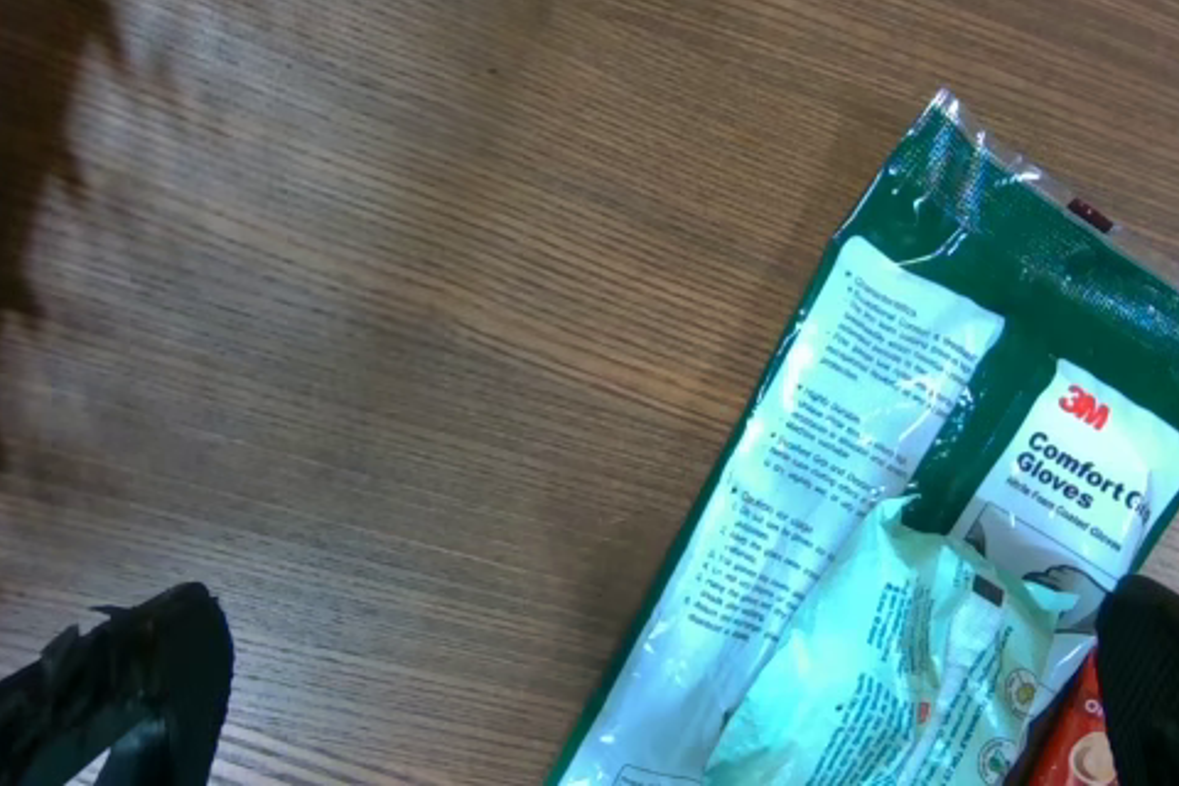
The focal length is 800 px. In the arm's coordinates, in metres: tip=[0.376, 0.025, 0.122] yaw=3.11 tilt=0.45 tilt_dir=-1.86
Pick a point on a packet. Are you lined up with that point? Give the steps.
Packet: pixel (890, 696)
Going straight down, the gripper lands at: (620, 451)
Gap right in the picture ≈ 0.066 m
Gap up in the picture ≈ -0.056 m
Picture right, in the arm's axes = (cos(yaw), sin(yaw)) = (cos(3.11), sin(3.11)) = (-1.000, 0.032)
Picture up, in the arm's axes = (-sin(yaw), cos(yaw)) = (-0.032, -1.000)
Move = gap right · picture right + gap up · picture up = 0.066 · (-1.000, 0.032) + (-0.056) · (-0.032, -1.000) = (-0.064, 0.058) m
Target = tip + move = (0.376, 0.025) + (-0.064, 0.058) = (0.312, 0.083) m
Length of the move = √((-0.064)² + 0.058²) = 0.086 m
Lined up (within 0.02 m)? 0.086 ≥ 0.02, so no
